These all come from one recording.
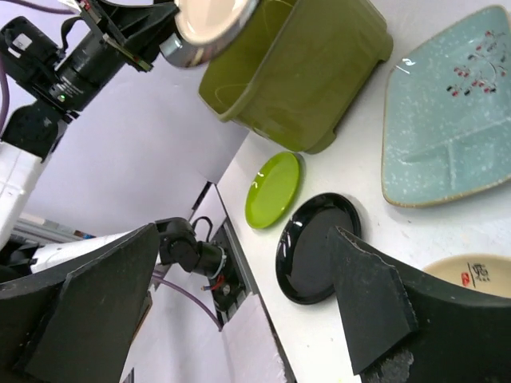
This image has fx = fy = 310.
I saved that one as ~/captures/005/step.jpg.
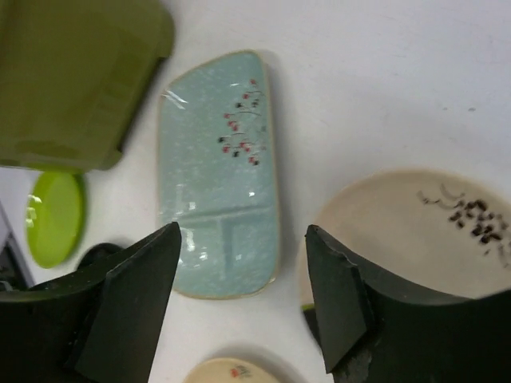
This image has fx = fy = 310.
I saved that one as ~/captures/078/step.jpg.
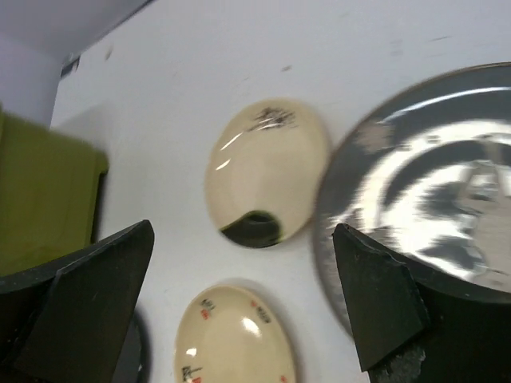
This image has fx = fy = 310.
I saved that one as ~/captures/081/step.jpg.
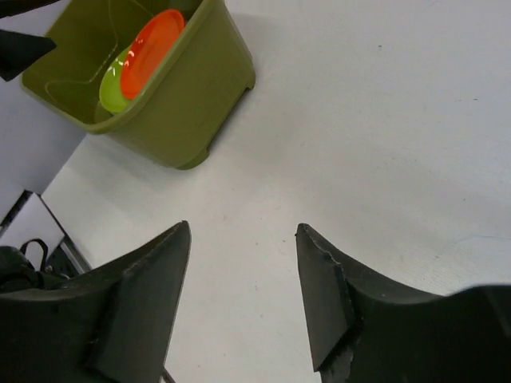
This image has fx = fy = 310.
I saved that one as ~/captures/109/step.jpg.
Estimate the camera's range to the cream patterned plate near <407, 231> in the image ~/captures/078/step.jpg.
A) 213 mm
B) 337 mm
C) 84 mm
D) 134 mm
A)
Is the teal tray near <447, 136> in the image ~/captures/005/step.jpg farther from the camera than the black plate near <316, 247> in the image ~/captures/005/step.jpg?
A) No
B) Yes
A)
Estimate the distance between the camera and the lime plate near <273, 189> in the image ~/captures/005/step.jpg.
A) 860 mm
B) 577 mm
B)
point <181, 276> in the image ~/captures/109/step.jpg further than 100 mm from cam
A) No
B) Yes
B)
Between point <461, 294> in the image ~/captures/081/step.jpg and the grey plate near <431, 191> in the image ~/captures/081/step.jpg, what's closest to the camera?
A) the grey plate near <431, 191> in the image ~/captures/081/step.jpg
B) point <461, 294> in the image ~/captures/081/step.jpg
B)
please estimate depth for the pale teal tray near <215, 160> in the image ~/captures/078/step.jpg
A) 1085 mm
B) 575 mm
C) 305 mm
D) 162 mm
C)
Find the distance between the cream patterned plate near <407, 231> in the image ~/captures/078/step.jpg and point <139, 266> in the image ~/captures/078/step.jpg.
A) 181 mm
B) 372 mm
A)
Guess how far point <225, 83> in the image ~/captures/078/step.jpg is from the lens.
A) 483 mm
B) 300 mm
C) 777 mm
B)
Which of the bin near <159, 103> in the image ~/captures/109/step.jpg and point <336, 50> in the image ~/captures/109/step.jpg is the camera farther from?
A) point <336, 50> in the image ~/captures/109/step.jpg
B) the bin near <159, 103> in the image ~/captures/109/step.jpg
A)
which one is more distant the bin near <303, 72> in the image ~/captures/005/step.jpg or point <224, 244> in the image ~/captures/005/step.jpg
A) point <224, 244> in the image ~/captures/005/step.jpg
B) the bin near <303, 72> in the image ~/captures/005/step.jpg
A)
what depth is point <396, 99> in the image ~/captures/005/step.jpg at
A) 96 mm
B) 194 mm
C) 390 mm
C)
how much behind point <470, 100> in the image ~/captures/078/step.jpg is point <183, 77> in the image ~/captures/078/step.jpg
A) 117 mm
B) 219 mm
A)
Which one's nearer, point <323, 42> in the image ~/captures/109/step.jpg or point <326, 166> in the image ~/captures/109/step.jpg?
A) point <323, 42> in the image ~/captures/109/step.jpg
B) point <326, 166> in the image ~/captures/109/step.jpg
B)
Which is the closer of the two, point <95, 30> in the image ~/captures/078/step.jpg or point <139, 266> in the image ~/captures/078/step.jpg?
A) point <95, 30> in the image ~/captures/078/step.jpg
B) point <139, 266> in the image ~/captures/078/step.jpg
B)
